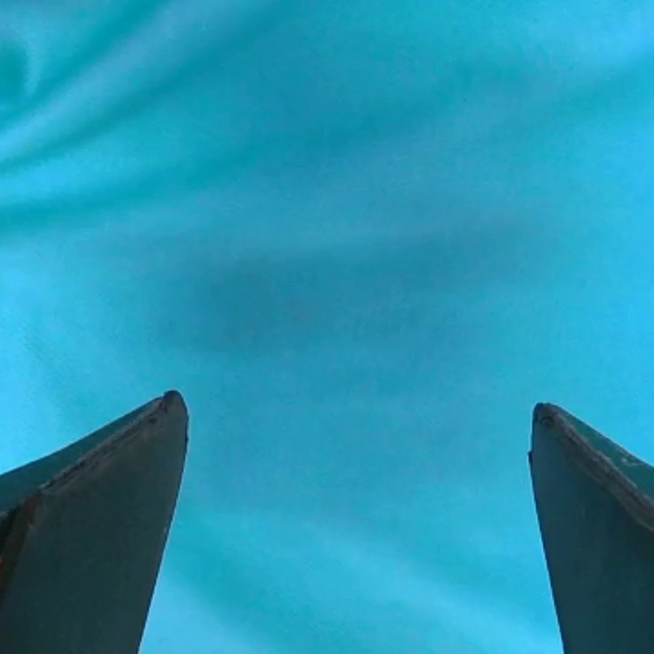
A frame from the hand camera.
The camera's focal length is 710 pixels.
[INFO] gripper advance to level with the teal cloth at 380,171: 8.3 cm
